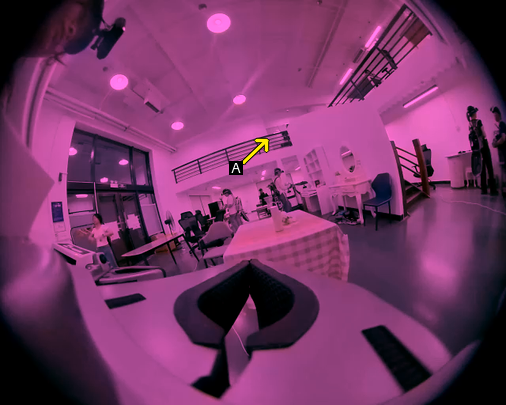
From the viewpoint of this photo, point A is 5.38 meters away.
